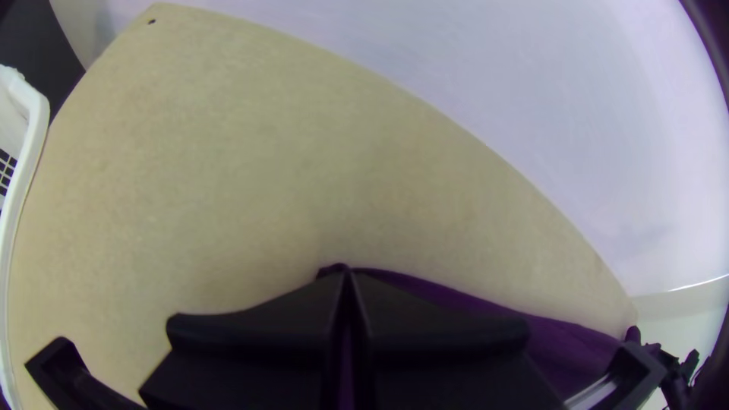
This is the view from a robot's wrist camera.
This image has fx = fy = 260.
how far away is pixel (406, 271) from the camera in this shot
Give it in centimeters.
14.0 centimetres

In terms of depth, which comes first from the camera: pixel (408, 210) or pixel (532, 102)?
pixel (408, 210)

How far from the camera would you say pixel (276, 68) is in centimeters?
14.5 centimetres

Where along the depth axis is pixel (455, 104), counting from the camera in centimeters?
29.2 centimetres

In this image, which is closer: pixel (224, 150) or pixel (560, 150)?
pixel (224, 150)

